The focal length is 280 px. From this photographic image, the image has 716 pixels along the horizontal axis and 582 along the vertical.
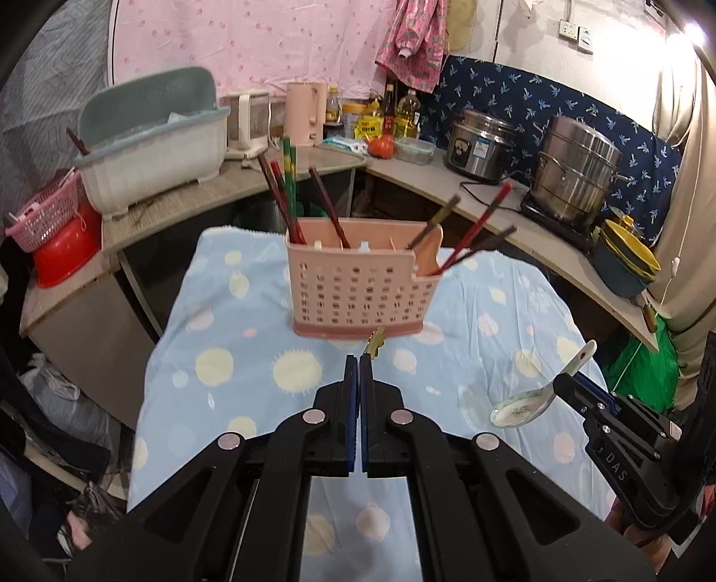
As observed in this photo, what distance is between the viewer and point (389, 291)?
12.80 inches

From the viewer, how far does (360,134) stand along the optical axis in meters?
0.979

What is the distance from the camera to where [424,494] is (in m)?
0.051

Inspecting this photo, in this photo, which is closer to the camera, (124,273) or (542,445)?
(542,445)

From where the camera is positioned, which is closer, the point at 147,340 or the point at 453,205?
the point at 453,205

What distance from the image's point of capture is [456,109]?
1.052m

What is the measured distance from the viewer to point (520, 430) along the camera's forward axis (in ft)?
0.925

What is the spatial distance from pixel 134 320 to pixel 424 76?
4.873 feet

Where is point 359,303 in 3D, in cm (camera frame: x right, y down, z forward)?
(0.0, 1.5, 33.3)

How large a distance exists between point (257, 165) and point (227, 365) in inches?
23.27

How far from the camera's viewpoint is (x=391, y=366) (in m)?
0.348

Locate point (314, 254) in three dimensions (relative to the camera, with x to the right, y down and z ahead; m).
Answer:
(-0.046, -0.038, 0.282)

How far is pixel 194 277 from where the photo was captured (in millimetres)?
411

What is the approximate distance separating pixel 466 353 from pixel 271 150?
33.00 inches

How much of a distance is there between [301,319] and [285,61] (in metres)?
0.962

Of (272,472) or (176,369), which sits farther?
(176,369)

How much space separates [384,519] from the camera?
0.676 feet

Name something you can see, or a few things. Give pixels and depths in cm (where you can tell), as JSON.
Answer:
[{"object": "spotted cloth", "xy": [251, 371], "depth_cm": 31.4}, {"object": "pink caddy", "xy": [358, 291], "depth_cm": 31.9}, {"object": "thin gold spoon", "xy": [374, 343]}]
